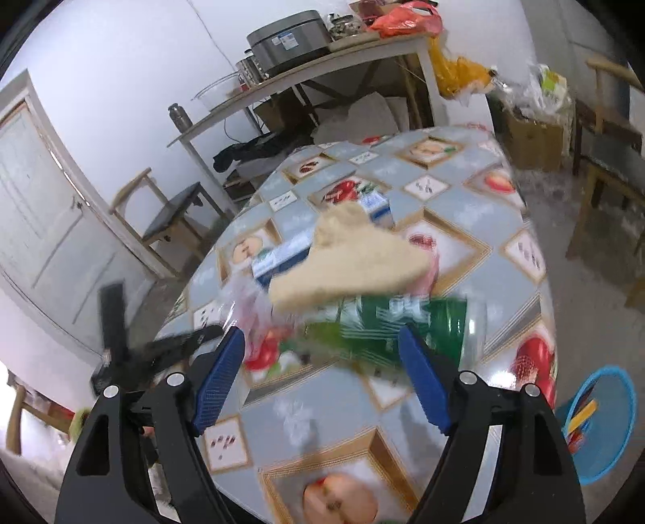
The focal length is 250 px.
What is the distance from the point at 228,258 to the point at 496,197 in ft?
1.562

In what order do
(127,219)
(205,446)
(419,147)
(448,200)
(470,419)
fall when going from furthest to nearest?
(127,219) > (419,147) > (448,200) > (205,446) > (470,419)

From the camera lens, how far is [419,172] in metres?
0.406

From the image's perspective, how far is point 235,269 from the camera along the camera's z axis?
423 mm

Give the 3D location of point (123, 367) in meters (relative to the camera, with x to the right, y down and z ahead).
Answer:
(-0.185, 0.094, 0.164)

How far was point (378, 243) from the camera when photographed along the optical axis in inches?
10.07

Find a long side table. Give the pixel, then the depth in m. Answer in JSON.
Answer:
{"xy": [323, 65], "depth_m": 0.550}

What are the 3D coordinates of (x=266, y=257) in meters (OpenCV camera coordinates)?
(-0.072, -0.013, 0.329)

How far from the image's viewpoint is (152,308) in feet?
4.763

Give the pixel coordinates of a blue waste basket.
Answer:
[601,423]

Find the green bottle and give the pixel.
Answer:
(403, 323)

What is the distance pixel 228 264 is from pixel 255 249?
0.196ft

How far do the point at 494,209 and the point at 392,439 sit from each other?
0.310 m

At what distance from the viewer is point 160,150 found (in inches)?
51.55

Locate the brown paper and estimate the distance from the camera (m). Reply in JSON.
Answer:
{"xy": [351, 254], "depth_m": 0.242}

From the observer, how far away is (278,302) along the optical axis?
20.0 centimetres

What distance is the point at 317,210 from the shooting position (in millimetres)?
444

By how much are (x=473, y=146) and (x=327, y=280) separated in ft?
1.463

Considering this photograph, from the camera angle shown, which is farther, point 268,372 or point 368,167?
point 368,167

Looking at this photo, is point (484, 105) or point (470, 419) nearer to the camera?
point (470, 419)

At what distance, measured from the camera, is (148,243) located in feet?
3.949
